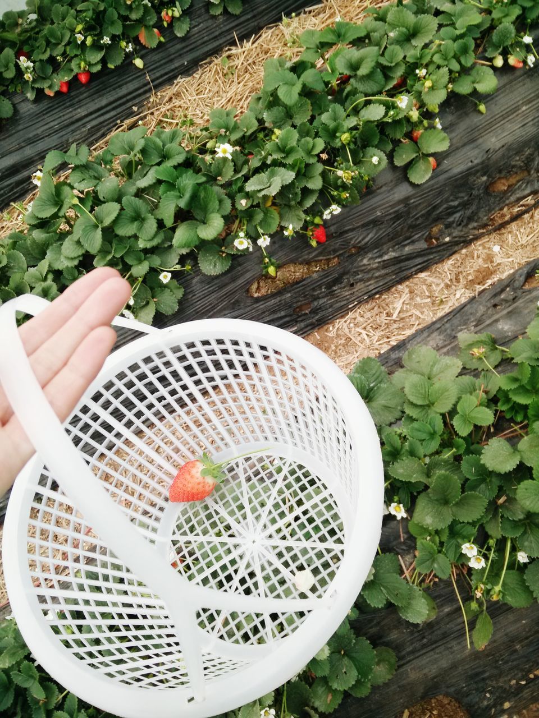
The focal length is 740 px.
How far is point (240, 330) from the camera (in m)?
0.854
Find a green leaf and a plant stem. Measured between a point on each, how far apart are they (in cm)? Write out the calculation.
Green leaf: pixel (362, 658), depth: about 91.1 cm
Plant stem: pixel (462, 611), depth: about 94.0 cm
Gap across the image: about 14.0 cm
Depth gap = 94.0 - 91.1 = 2.9 cm
Distance = sqrt(gap across the image^2 + depth gap^2) = sqrt(14.0^2 + 2.9^2) = 14.3 cm
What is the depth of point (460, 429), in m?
0.924
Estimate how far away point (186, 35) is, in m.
1.184
